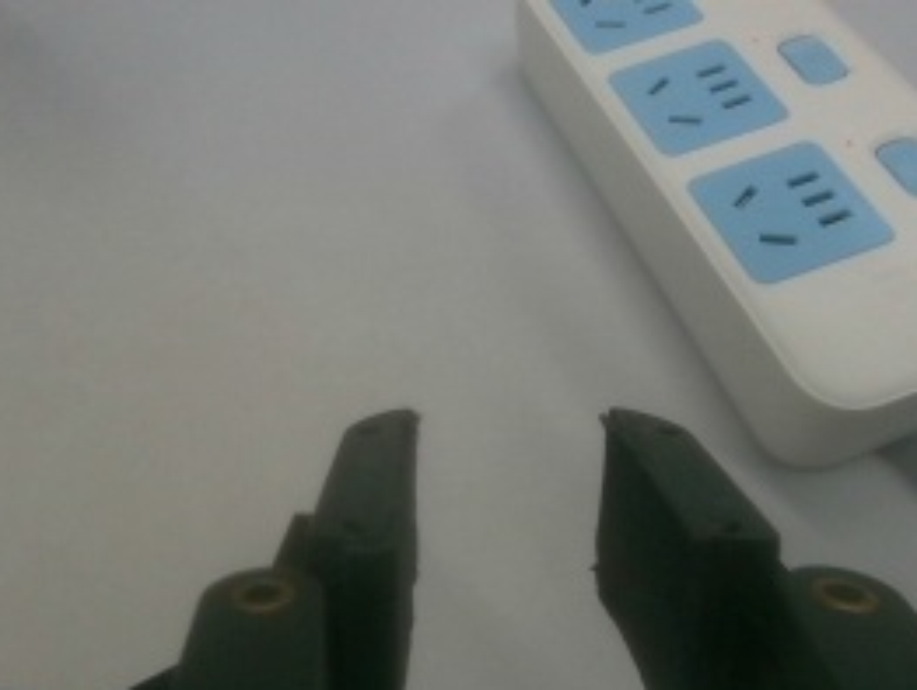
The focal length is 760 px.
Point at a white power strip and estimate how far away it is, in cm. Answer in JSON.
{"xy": [824, 225], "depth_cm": 16.7}
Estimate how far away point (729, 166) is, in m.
0.178
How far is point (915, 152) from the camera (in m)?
0.175
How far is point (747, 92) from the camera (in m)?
0.189
